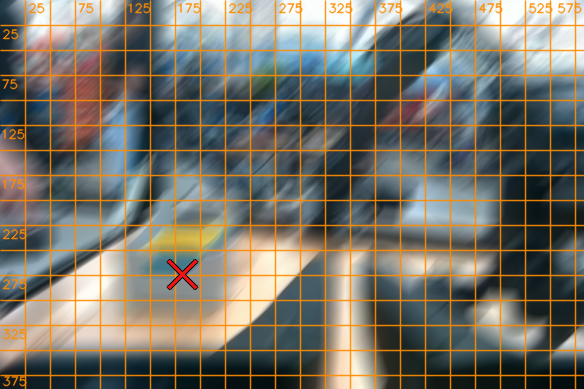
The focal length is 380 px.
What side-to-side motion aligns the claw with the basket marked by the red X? Compared with the fingertips, the basket marked by the red X sits off to the side by 6.1 inches to the left.
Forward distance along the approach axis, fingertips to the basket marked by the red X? Counting only the direction the gripper points, the basket marked by the red X is ahead of the jaw tips by 11.3 inches.
